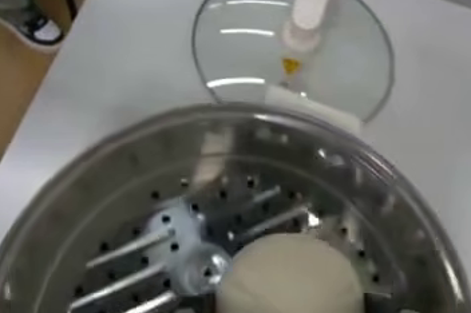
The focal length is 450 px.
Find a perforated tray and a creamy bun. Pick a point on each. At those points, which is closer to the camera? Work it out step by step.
Perforated tray: at (125, 285), depth: about 31.9 cm
Creamy bun: at (288, 289), depth: about 23.2 cm
Compare the depths: 23.2 < 31.9
Answer: creamy bun
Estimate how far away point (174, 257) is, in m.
0.332
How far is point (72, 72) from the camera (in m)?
0.559
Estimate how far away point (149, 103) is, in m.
0.557
